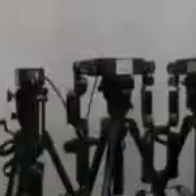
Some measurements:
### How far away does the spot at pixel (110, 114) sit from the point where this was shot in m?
1.3 m

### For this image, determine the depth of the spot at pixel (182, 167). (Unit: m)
1.7 m

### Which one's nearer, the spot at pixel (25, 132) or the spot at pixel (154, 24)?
The spot at pixel (25, 132)

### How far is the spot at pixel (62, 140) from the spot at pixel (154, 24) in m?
0.6 m

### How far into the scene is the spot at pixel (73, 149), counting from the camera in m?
1.2 m

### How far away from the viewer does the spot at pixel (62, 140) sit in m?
1.6 m

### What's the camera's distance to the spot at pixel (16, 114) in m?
1.2 m

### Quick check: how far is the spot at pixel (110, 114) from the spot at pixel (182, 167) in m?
0.5 m

